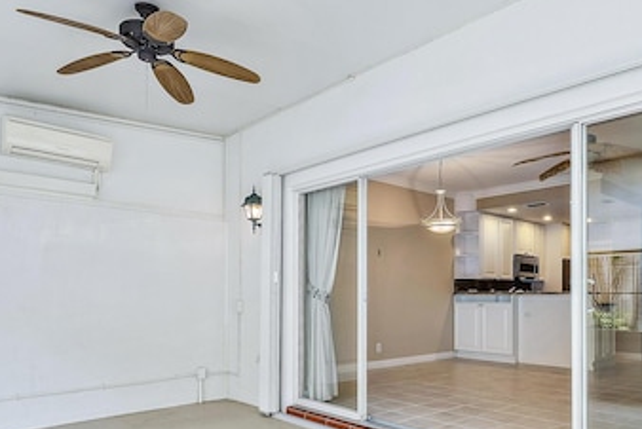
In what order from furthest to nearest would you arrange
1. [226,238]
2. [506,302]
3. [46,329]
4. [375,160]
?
[506,302] → [226,238] → [46,329] → [375,160]

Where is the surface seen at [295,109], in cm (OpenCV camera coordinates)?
(-19, -94, 501)

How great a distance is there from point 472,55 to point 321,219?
2226 mm

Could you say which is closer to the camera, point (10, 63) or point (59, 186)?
point (10, 63)

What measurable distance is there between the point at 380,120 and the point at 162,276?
2956mm

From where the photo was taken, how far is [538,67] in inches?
115

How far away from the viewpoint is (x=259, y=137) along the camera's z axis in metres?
5.53

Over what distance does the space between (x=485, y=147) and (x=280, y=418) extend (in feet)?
10.0

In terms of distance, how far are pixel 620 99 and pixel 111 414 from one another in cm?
503

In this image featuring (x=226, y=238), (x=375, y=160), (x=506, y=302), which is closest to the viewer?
(x=375, y=160)

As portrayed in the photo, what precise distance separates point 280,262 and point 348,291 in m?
0.75

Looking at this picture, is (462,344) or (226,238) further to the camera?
(462,344)

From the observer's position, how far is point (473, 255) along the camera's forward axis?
8.13 meters

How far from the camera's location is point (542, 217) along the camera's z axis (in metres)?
8.86

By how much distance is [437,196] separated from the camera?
812 centimetres

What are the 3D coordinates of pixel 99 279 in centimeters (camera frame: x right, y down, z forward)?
(-206, 67, 529)

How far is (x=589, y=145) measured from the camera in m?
2.77

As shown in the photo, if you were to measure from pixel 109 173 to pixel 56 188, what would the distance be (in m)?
0.49

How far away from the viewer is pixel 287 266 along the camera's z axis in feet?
16.7

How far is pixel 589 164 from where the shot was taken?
2763 mm

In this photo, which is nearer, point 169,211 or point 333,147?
point 333,147

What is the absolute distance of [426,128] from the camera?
3657mm

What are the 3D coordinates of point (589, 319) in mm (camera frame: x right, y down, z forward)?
(1536, 596, 2689)
